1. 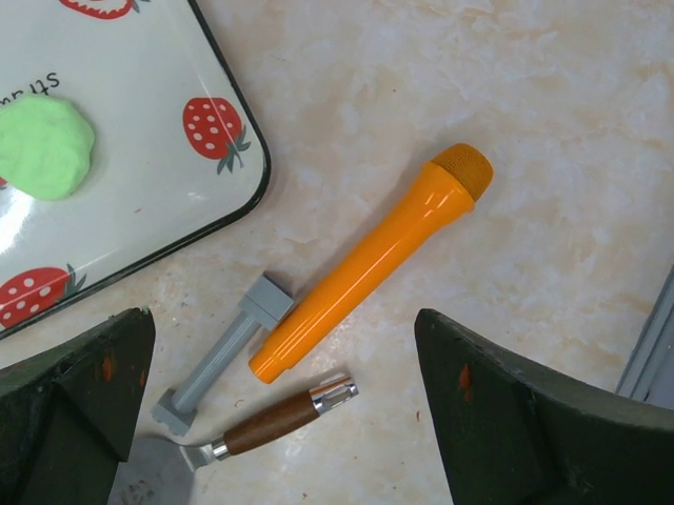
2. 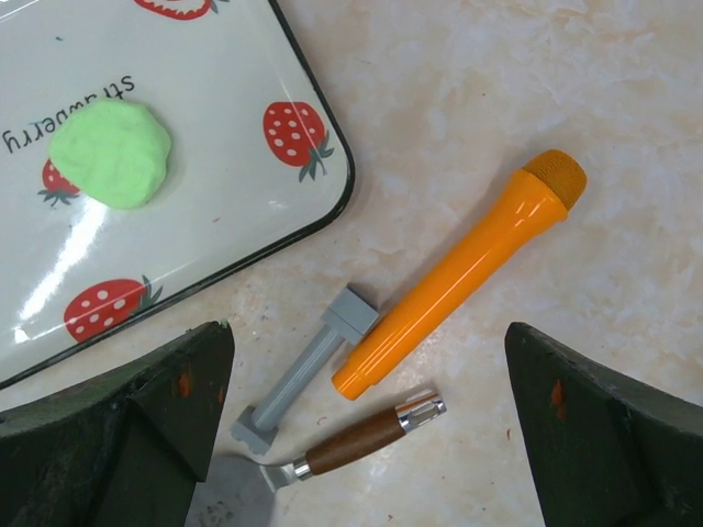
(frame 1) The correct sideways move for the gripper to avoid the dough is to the right.
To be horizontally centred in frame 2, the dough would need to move right.
